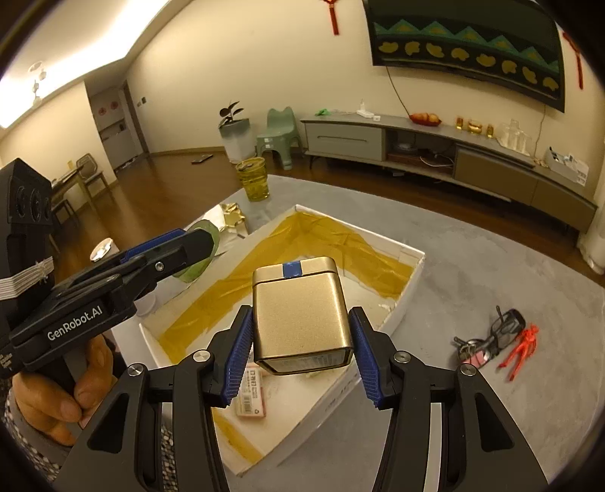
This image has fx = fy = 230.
In the depth comparison of the surface at (339,105) and the surface at (370,312), the closer one is the surface at (370,312).
The extra depth of the surface at (402,224) over the surface at (168,383) is 43 centimeters.
Along the camera's viewing axis, the surface at (470,391) is 5 centimeters out.
Seen from the camera, of the surface at (312,143) and the surface at (295,147) the further one is the surface at (295,147).
